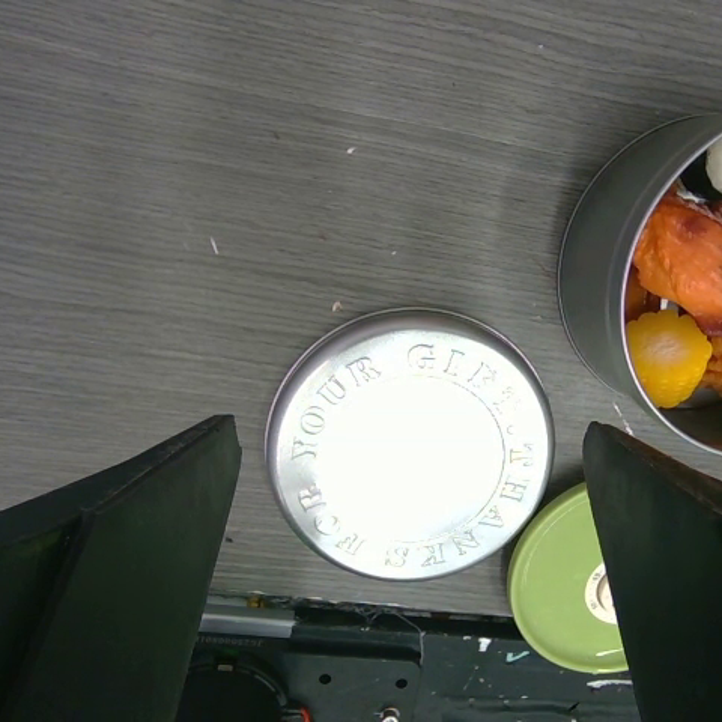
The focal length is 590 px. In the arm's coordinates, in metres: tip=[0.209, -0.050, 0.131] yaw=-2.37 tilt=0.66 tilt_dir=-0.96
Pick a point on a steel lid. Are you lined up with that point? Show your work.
Steel lid: at (409, 439)
Where the gripper would land if lowered straight down: (380, 346)
Error right in the picture ≈ 0.013 m
Error up in the picture ≈ -0.044 m
Picture right, in the arm's axes = (cos(yaw), sin(yaw)) = (cos(-2.37), sin(-2.37)) = (-0.717, -0.697)
Picture up, in the arm's axes = (-sin(yaw), cos(yaw)) = (0.697, -0.717)
Move = error right · picture right + error up · picture up = 0.013 · (-0.717, -0.697) + (-0.044) · (0.697, -0.717) = (-0.040, 0.022) m
Target = tip + move = (0.209, -0.050) + (-0.040, 0.022) = (0.169, -0.028) m
Distance to move = √((-0.040)² + 0.022²) = 0.046 m
Lined up (within 0.02 m)? 0.046 ≥ 0.02, so no
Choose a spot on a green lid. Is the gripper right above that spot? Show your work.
Green lid: at (560, 597)
Where the gripper would land if lowered straight down: (380, 346)
Error right in the picture ≈ 0.092 m
Error up in the picture ≈ -0.135 m
Picture right, in the arm's axes = (cos(yaw), sin(yaw)) = (cos(-2.37), sin(-2.37)) = (-0.717, -0.697)
Picture up, in the arm's axes = (-sin(yaw), cos(yaw)) = (0.697, -0.717)
Move = error right · picture right + error up · picture up = 0.092 · (-0.717, -0.697) + (-0.135) · (0.697, -0.717) = (-0.160, 0.033) m
Target = tip + move = (0.209, -0.050) + (-0.160, 0.033) = (0.049, -0.017) m
Distance to move = √((-0.160)² + 0.033²) = 0.163 m
Lined up (within 0.02 m)? 0.163 ≥ 0.02, so no
